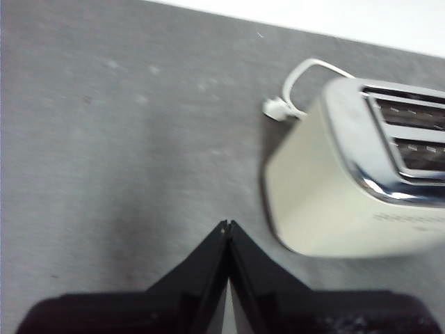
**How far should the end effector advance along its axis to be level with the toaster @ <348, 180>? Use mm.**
152

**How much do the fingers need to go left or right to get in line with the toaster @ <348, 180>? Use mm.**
105 right

